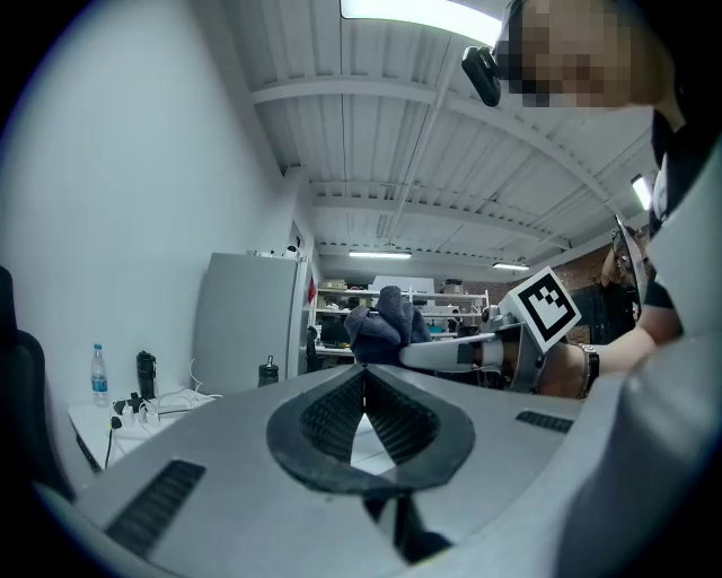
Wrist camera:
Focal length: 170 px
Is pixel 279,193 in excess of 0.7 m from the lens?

Yes.

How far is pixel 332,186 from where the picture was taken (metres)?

2.09

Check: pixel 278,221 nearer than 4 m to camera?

Yes.

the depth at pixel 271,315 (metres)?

0.76

